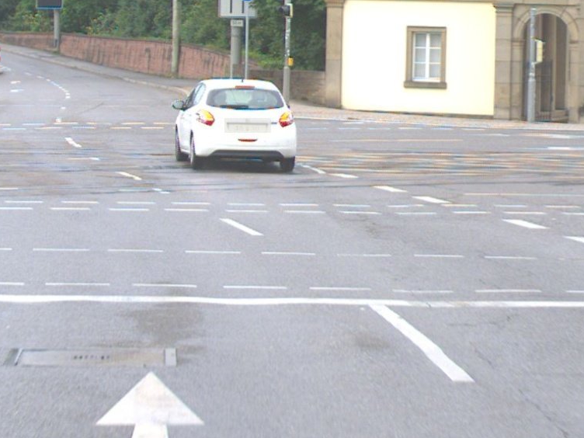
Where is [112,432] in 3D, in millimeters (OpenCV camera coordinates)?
(-839, 995, 12575)

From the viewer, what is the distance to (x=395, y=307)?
773 inches

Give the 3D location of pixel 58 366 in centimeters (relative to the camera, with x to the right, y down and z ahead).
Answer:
(-132, 83, 1522)

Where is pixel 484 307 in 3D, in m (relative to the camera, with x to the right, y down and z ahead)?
(1.43, 0.66, 19.88)

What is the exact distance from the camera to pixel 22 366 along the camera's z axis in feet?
49.2

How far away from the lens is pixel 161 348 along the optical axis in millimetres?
16285

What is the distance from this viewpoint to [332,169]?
4589 centimetres

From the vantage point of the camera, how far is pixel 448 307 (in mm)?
19848

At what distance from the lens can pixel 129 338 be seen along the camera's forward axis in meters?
16.9

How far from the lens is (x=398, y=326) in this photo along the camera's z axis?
17.9 m

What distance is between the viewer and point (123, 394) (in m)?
13.7

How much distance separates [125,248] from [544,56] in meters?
49.4

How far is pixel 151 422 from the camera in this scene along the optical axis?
12.8m
